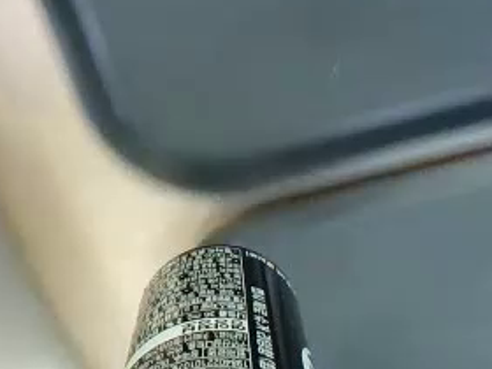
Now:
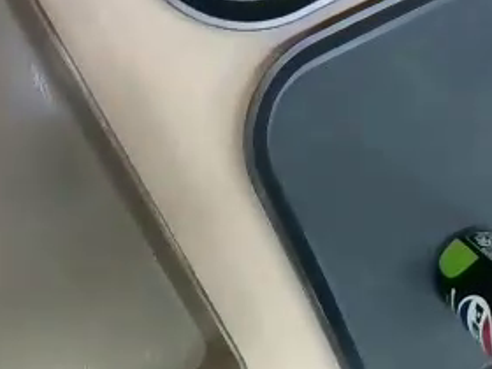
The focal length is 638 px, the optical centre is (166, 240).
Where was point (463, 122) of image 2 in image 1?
[421, 312]
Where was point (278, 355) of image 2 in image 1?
out of view
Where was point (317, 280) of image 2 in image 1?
out of view
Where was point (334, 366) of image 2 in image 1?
out of view
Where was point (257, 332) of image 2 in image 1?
out of view
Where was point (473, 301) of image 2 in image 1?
out of view
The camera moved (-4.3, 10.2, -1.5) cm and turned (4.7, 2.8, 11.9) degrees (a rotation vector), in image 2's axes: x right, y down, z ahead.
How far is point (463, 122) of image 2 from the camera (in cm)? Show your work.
In image 1: (421, 312)
Lens distortion: too large to triangulate
Depth by eye: about 32.6 cm
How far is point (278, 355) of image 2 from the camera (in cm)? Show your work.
In image 1: out of view, so can't triangulate
Depth by eye: about 38.2 cm
